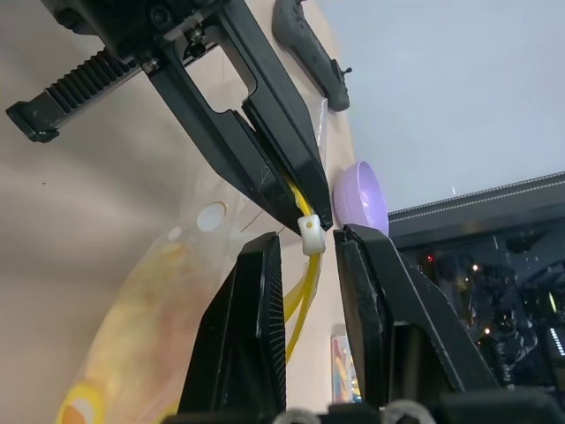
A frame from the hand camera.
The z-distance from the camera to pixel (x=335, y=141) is 23.0 inches.
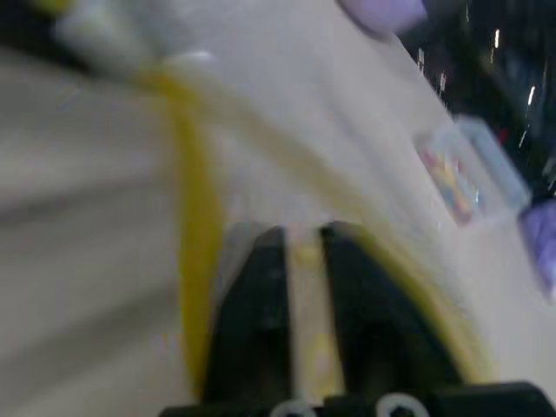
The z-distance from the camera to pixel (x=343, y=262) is 3.0 inches.
